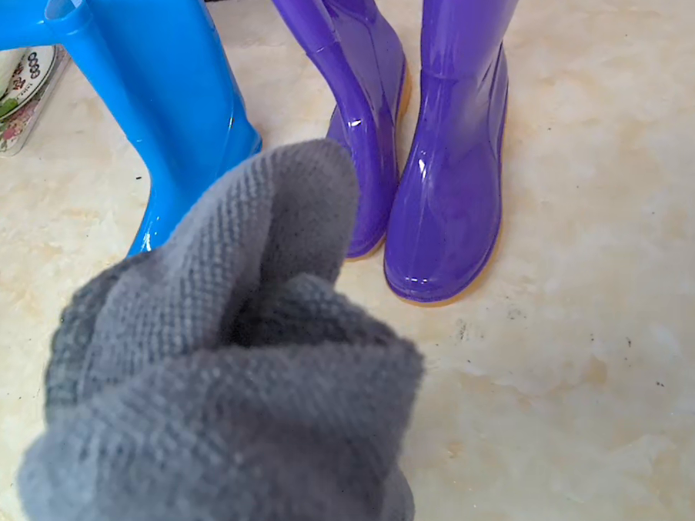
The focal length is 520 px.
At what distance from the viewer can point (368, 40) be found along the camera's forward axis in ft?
1.685

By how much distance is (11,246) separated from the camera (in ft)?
1.917

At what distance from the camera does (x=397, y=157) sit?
0.561 metres

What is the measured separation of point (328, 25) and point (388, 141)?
0.126 metres

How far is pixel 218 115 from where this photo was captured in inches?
19.37

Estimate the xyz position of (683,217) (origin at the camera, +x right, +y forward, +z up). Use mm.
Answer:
(252, 502, 37)

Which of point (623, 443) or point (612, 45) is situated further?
point (612, 45)

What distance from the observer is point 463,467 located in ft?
1.433

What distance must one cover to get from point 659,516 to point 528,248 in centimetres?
18.7

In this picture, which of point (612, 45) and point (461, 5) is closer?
point (461, 5)

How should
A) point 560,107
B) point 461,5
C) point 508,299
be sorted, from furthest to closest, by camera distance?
point 560,107 → point 508,299 → point 461,5

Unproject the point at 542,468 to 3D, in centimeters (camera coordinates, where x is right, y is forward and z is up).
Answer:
(12.5, 43.3, -13.2)

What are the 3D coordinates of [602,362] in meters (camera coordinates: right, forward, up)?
(0.175, 0.460, -0.066)

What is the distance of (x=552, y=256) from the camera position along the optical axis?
1.636ft

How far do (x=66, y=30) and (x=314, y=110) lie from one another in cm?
31.0

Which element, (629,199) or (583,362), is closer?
(583,362)

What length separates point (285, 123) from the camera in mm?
605

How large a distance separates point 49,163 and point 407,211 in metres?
0.498

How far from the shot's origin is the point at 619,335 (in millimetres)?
468

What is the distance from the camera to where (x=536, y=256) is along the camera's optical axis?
1.641 ft

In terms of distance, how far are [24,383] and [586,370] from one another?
1.689 ft

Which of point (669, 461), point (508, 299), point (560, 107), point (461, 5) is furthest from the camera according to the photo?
point (560, 107)

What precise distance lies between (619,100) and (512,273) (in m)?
0.196
